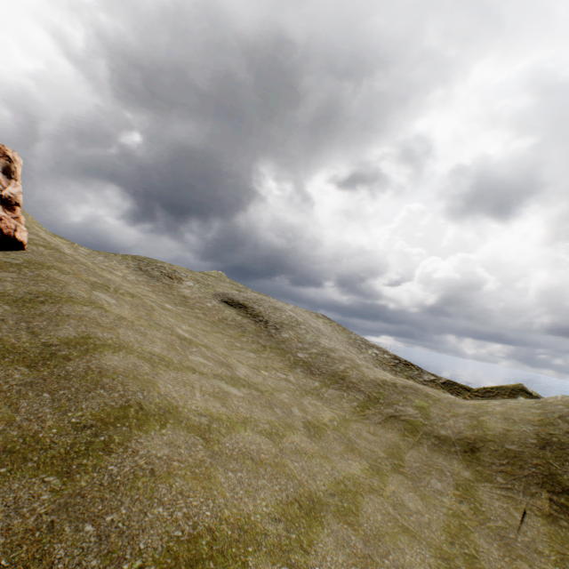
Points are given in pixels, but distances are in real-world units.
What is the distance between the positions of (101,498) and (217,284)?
48.0 m

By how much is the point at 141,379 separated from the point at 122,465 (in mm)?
2835

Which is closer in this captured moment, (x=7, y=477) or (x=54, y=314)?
(x=7, y=477)

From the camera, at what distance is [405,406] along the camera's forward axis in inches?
749

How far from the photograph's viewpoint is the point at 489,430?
1622cm

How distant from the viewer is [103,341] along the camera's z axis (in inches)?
342

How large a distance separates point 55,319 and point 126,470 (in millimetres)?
5829

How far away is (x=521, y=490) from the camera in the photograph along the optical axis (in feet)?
41.1

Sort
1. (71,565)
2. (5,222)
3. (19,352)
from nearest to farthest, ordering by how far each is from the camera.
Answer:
(71,565), (19,352), (5,222)

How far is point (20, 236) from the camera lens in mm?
12109

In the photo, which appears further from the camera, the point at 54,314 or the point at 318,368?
the point at 318,368

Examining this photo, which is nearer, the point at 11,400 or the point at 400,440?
the point at 11,400

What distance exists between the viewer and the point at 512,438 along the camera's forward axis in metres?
15.4

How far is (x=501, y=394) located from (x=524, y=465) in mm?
27388

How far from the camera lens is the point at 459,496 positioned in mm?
11812

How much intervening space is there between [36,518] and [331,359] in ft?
72.5

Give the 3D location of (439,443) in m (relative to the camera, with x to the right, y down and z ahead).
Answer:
(8.60, 8.80, 15.77)

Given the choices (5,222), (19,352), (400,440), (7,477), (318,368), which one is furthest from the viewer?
(318,368)

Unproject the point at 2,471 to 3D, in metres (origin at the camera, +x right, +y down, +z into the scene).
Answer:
(-4.56, 3.02, 4.59)

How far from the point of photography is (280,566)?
5.23m

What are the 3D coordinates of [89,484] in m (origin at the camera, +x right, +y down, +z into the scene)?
(-3.32, 3.41, 4.84)

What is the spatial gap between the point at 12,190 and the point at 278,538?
19.4 meters

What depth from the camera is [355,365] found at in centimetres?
2472
